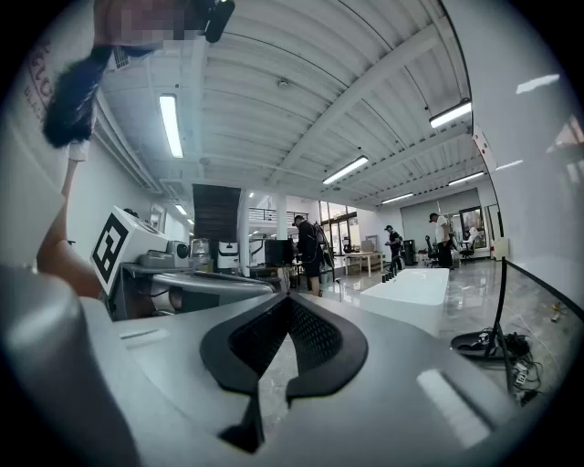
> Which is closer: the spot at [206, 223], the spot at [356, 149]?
The spot at [356, 149].
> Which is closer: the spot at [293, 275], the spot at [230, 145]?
The spot at [230, 145].
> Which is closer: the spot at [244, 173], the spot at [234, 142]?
The spot at [234, 142].
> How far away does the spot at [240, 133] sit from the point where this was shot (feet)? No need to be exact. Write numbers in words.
Six feet.
